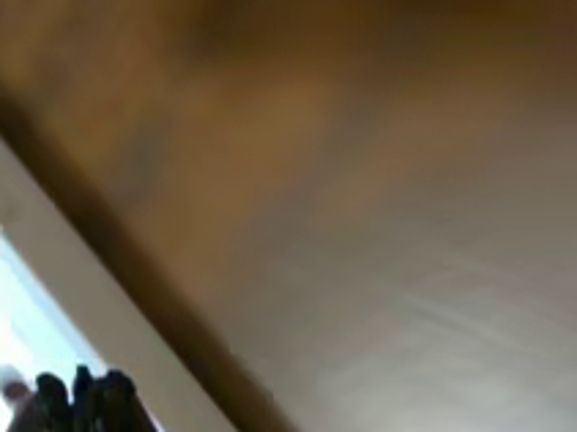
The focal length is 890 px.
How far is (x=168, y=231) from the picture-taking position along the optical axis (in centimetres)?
14.8

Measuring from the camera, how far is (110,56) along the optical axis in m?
0.140

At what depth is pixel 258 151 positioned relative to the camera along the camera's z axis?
0.140 metres

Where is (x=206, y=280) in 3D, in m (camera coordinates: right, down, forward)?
(-0.014, 0.011, 0.149)

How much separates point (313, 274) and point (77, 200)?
0.041m

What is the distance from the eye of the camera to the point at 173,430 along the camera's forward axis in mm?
140

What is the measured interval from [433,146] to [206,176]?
3.4 centimetres

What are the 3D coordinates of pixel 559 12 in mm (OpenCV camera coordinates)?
(33, -26, 125)

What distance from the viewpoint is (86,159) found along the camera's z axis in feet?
0.483

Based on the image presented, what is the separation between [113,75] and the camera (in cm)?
14.1

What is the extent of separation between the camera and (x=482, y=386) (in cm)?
14.4

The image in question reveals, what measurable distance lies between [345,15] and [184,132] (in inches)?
1.21

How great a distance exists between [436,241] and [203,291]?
37 mm

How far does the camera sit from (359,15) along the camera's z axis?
0.130 metres

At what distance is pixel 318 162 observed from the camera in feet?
0.454

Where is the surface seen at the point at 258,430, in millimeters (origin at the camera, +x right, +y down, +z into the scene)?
(-6, 36, 156)

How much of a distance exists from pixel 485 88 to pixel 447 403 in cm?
4.8
